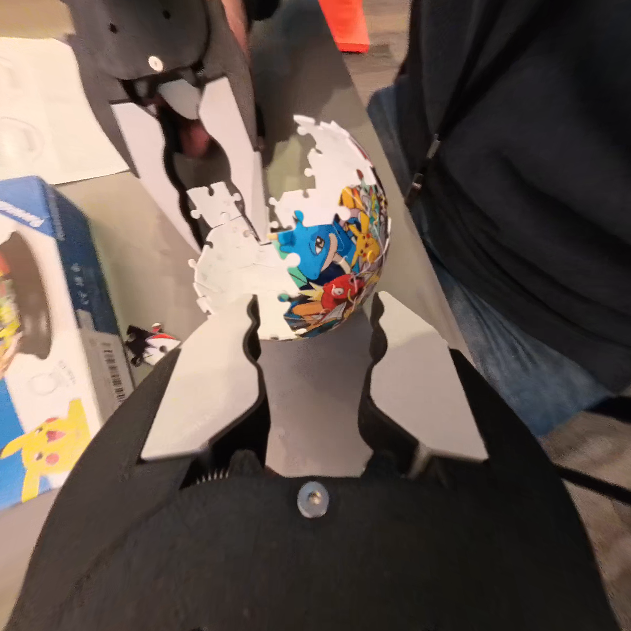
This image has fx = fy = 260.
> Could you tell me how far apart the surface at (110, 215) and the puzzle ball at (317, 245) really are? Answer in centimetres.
roughly 21.3 cm
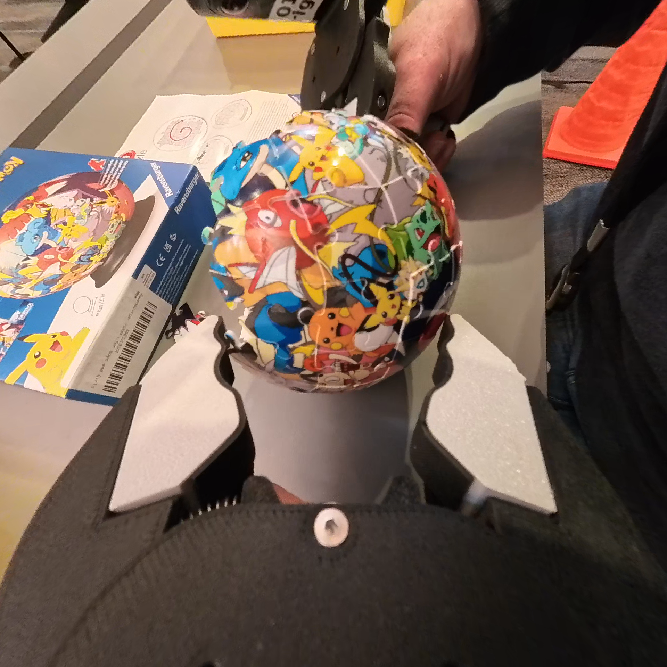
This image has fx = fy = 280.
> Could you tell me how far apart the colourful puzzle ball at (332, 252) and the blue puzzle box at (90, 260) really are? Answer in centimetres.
roughly 20.7 cm
